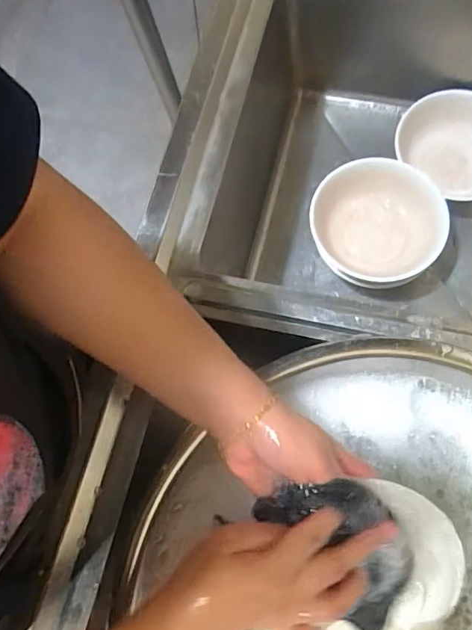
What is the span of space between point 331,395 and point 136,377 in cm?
18.8

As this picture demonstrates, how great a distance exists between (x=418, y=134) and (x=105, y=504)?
0.684 metres

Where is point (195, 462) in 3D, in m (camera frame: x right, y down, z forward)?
(-0.032, 0.129, 0.437)

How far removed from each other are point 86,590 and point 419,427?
0.333m

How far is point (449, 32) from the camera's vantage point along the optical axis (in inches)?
25.28

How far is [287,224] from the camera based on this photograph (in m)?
0.761

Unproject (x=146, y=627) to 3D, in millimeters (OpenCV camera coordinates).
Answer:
(-54, 200, 323)

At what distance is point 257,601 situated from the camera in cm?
32.8

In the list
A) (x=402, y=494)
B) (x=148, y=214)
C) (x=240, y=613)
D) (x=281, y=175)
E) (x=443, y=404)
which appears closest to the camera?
(x=240, y=613)

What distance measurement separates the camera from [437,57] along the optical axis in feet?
2.264

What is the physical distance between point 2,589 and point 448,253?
0.663 meters

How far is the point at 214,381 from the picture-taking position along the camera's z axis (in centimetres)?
34.9

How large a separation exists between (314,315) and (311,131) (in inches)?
17.85

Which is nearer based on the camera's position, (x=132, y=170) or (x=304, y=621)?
(x=304, y=621)

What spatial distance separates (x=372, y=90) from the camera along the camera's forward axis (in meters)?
0.791

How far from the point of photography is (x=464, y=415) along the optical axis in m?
0.426

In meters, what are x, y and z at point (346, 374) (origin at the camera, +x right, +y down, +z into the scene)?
(0.109, 0.057, 0.452)

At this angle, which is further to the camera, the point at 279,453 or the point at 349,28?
the point at 349,28

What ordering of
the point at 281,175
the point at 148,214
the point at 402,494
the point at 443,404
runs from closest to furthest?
the point at 402,494 → the point at 443,404 → the point at 148,214 → the point at 281,175

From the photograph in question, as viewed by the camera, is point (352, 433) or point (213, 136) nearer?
point (352, 433)

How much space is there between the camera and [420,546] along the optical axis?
1.165 ft

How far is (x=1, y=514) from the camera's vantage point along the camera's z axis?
282mm

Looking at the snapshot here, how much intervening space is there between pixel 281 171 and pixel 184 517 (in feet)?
1.845
